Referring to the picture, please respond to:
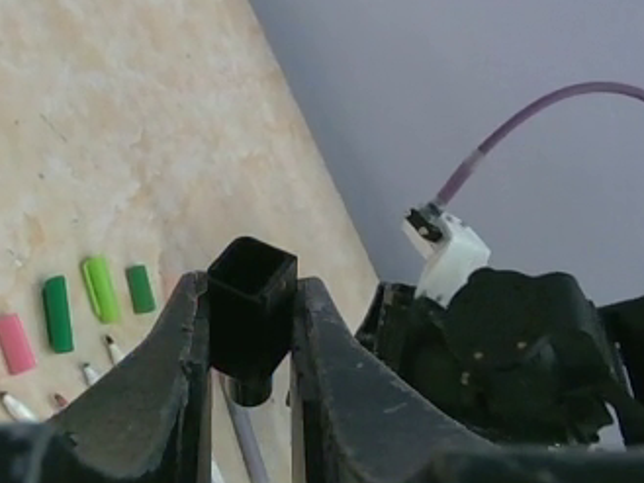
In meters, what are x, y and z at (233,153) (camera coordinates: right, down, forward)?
(-0.077, -0.076, 0.655)

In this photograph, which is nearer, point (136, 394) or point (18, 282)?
point (136, 394)

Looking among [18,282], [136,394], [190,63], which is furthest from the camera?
[190,63]

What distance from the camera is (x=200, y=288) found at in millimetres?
133

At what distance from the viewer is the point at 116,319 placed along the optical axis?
0.457 m

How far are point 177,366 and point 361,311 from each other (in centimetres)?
68.6

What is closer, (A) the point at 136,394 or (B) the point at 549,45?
(A) the point at 136,394

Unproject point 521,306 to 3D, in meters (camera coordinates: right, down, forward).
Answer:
(0.100, 0.032, 0.399)

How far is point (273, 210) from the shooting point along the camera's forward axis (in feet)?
2.246

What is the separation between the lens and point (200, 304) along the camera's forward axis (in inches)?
4.93

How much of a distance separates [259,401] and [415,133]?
28.30 inches

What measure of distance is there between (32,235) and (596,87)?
0.569 meters

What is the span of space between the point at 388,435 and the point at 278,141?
2.215ft

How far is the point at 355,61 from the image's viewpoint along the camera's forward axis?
2.726ft

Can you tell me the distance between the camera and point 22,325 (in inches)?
15.46

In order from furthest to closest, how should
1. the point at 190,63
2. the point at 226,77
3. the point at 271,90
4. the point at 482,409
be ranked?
1. the point at 271,90
2. the point at 226,77
3. the point at 190,63
4. the point at 482,409

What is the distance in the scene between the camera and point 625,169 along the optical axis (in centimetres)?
78.2

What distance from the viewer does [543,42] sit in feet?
2.518

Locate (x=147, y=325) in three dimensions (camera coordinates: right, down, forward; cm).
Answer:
(-11.3, 5.4, 48.9)

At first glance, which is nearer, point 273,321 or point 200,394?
point 200,394

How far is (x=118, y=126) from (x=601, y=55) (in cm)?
48.3

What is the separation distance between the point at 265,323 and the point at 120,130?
0.429 meters

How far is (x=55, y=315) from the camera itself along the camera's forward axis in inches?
16.18
